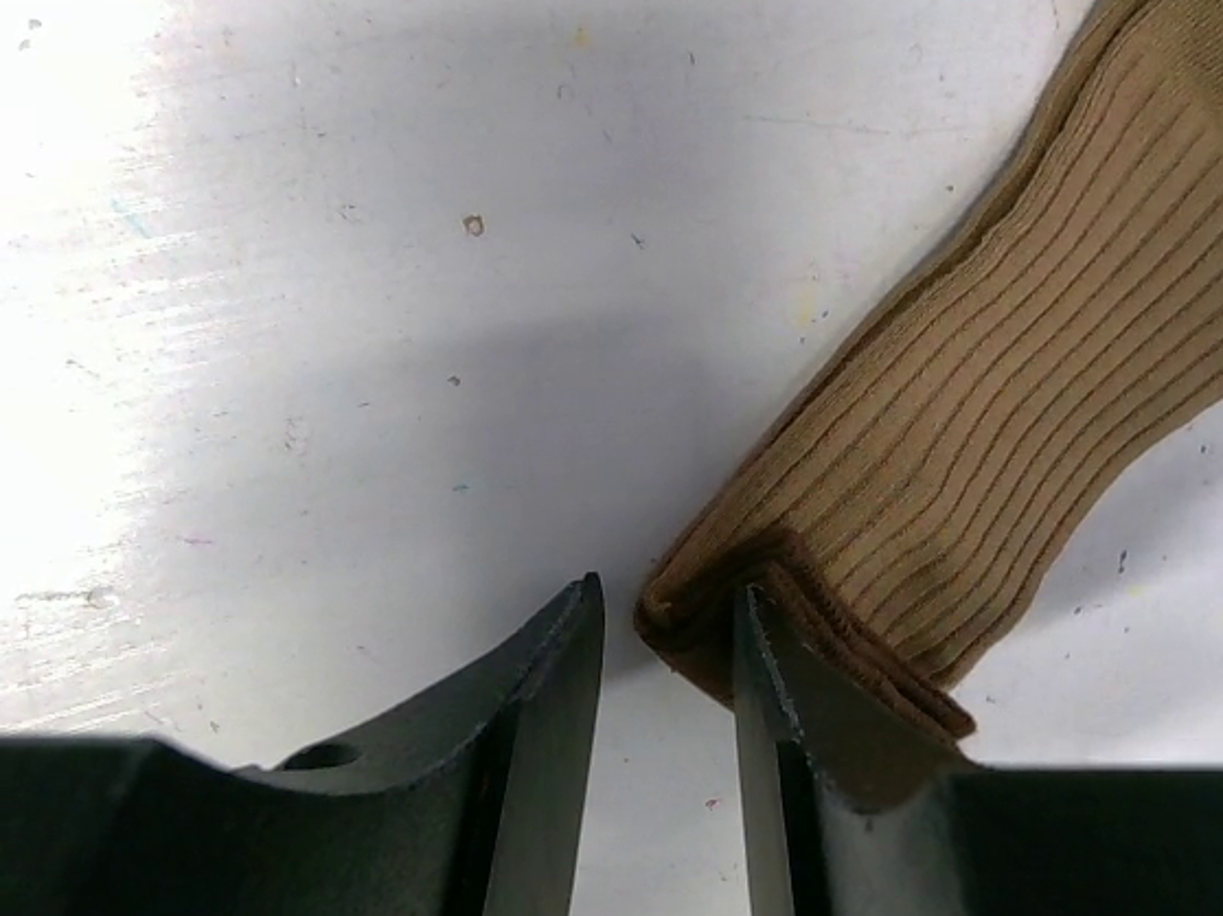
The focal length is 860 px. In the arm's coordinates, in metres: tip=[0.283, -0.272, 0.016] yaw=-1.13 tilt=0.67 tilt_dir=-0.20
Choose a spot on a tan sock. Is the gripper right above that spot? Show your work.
Tan sock: pixel (1199, 185)
Going straight down, the gripper lands at: (654, 590)
Offset right in the picture ≈ 0.111 m
Offset up in the picture ≈ 0.069 m
Picture right, in the arm's axes = (cos(yaw), sin(yaw)) = (cos(-1.13), sin(-1.13)) = (0.427, -0.904)
Picture up, in the arm's axes = (-sin(yaw), cos(yaw)) = (0.904, 0.427)
Move = offset right × picture right + offset up × picture up = 0.111 × (0.427, -0.904) + 0.069 × (0.904, 0.427) = (0.110, -0.071) m
New position = tip + move = (0.283, -0.272) + (0.110, -0.071) = (0.393, -0.343) m
Distance to move = √(0.110² + (-0.071)²) = 0.131 m
Lined up (within 0.02 m)? 0.131 ≥ 0.02, so no
